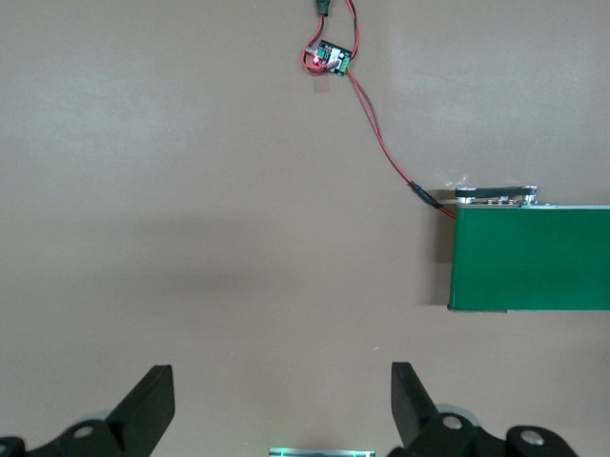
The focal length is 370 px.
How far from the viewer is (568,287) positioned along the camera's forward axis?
0.514 metres

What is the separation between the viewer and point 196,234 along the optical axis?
1.971ft

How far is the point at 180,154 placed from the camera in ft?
1.885

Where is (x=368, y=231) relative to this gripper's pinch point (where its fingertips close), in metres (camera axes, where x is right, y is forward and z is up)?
(0.106, 0.422, 0.064)

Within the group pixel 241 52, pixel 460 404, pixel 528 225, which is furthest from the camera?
pixel 460 404

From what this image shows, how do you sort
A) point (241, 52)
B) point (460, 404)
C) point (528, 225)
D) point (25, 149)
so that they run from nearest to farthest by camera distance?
point (528, 225), point (241, 52), point (25, 149), point (460, 404)

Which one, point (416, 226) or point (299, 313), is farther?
point (299, 313)

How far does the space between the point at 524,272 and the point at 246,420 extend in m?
0.529

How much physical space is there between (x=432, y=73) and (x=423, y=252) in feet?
0.882

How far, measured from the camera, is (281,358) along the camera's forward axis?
0.641m

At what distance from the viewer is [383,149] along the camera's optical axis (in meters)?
0.558

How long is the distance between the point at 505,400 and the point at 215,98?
0.696m

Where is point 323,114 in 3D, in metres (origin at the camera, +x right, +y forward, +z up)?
(0.023, 0.552, 0.177)

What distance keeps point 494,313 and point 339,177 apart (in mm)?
340

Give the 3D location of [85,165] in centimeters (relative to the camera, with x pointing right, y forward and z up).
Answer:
(-35.5, 58.5, 10.8)

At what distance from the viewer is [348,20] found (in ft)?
1.712

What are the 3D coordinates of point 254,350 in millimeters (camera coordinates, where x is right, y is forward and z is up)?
(-94, 640, -205)

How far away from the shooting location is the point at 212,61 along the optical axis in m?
0.543

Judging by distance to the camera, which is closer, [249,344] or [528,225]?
[528,225]

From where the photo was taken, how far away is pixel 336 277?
605 millimetres

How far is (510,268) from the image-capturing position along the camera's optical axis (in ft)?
1.692

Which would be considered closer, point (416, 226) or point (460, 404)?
point (416, 226)

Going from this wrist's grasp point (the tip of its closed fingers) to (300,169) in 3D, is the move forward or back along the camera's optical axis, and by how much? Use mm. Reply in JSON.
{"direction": "forward", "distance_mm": 407}

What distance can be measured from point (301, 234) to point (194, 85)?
0.914ft

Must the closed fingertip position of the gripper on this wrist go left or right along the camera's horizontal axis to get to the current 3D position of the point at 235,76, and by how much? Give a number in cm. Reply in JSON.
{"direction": "left", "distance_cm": 9.7}

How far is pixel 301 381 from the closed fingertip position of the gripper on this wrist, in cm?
52.4

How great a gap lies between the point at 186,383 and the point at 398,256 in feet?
1.434
